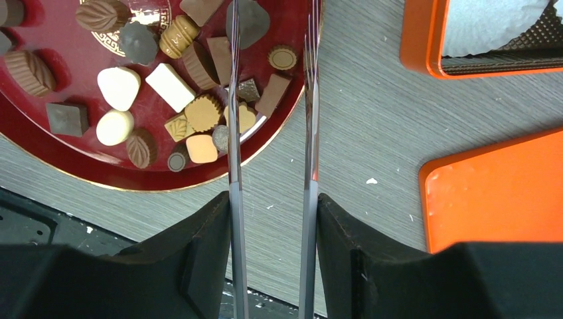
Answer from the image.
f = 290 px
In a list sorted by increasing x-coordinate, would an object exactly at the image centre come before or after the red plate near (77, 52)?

After

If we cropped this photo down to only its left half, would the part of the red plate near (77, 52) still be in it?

Yes

